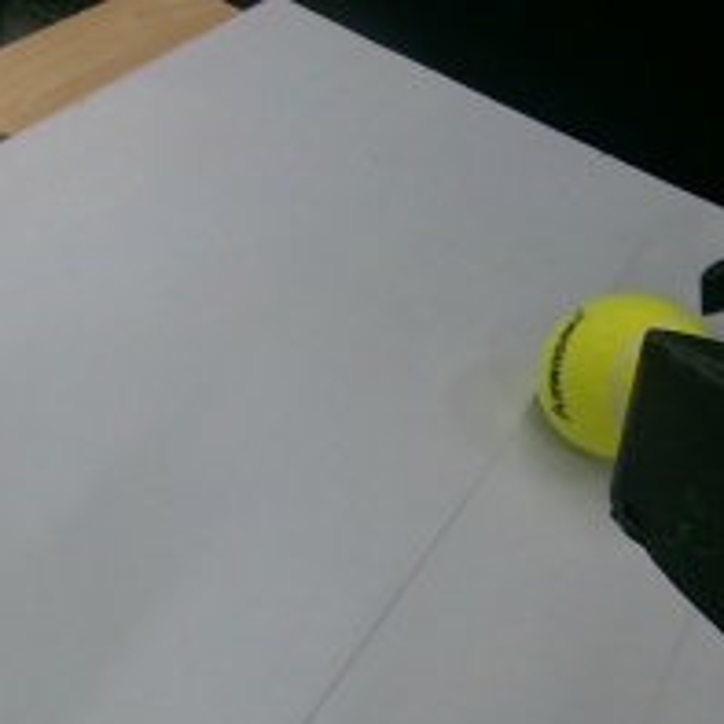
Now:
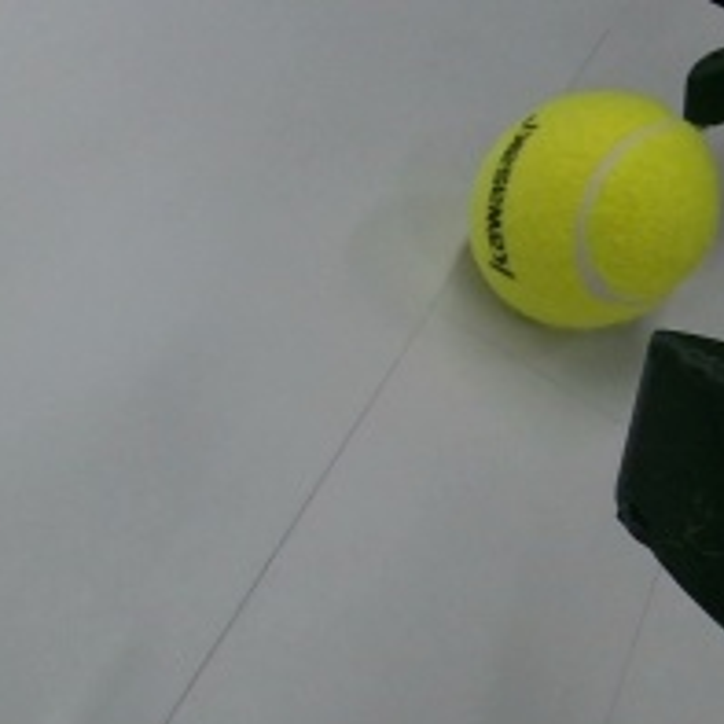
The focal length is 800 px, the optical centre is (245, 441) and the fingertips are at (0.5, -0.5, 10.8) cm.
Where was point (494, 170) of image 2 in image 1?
[554, 345]
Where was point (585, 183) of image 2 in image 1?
[619, 356]
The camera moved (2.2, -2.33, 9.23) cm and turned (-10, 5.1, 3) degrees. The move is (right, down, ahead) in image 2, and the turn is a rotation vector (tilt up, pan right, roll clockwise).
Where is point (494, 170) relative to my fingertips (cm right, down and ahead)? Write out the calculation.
Same point in image 1: (554, 345)
Lens distortion: small, but the parallax is too slight for a reliable depth
Depth by eye ≈ 22.5 cm
Right of the camera = (x - centre x) · depth / focal length = (494 - 245) · 22.5 / 800 = 7.0 cm
Down from the camera = (y - centre y) · depth / focal length = (170 - 441) · 22.5 / 800 = -7.6 cm
From the fingertips = (right, down, depth) - fingertips = (7.0, -7.6, 22.5) - (0.5, -0.5, 10.8) = (6.5, -7.1, 11.7) cm
Between the fingers? no
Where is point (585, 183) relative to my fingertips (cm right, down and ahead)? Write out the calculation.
Same point in image 1: (619, 356)
Lens distortion: small
Without the rotation = (619, 356) rotated by (10, -5.1, -3) degrees = (538, 199)
Parallax in x = 538 - 585 = -47 px
Pixels from centre = 538 - 245 = 293 px
Depth = (focal length · move right - pixels from centre · move ahead) / parallax = (800 · 2.2 - 293 · 9.23) / (-47) = (1760 - 2704.39) / (-47) = -944.39 / (-47) = 20.1 cm
Right of the camera = (x - centre x) · depth / focal length = (585 - 245) · 20.1 / 800 = 8.5 cm
Down from the camera = (y - centre y) · depth / focal length = (183 - 441) · 20.1 / 800 = -6.5 cm
From the fingertips = (right, down, depth) - fingertips = (8.5, -6.5, 20.1) - (0.5, -0.5, 10.8) = (8.0, -6.0, 9.3) cm
Between the fingers? no
